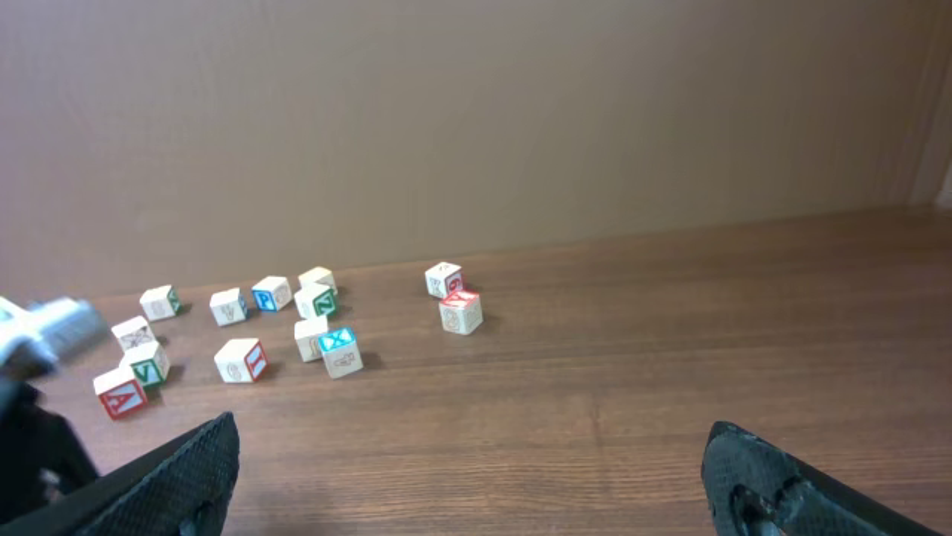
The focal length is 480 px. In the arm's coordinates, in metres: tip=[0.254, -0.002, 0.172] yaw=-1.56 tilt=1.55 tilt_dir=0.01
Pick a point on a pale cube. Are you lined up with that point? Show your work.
Pale cube: at (308, 328)
Where the gripper would land if lowered vertically: below the image
Error right in the image ~ -0.179 m
Error up in the image ~ 0.319 m
Image right, in the arm's axes = (cos(yaw), sin(yaw)) = (cos(-1.56), sin(-1.56)) = (0.011, -1.000)
Image up, in the arm's axes = (-sin(yaw), cos(yaw)) = (1.000, 0.011)
Move = error right * image right + error up * image up = -0.179 * (0.011, -1.000) + 0.319 * (1.000, 0.011) = (0.317, 0.183) m
Target = tip + move = (0.254, -0.002) + (0.317, 0.183) = (0.571, 0.181) m
Length of the move = sqrt(0.317**2 + 0.183**2) = 0.366 m
Lined up (within 0.02 m)? 0.366 >= 0.02, so no
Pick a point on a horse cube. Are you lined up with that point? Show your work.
Horse cube: at (461, 307)
Where the gripper would land if lowered vertically: below the image
Error right in the image ~ -0.030 m
Error up in the image ~ 0.326 m
Image right, in the arm's axes = (cos(yaw), sin(yaw)) = (cos(-1.56), sin(-1.56)) = (0.011, -1.000)
Image up, in the arm's axes = (-sin(yaw), cos(yaw)) = (1.000, 0.011)
Move = error right * image right + error up * image up = -0.030 * (0.011, -1.000) + 0.326 * (1.000, 0.011) = (0.326, 0.034) m
Target = tip + move = (0.254, -0.002) + (0.326, 0.034) = (0.580, 0.032) m
Length of the move = sqrt(0.326**2 + 0.034**2) = 0.328 m
Lined up (within 0.02 m)? 0.328 >= 0.02, so no
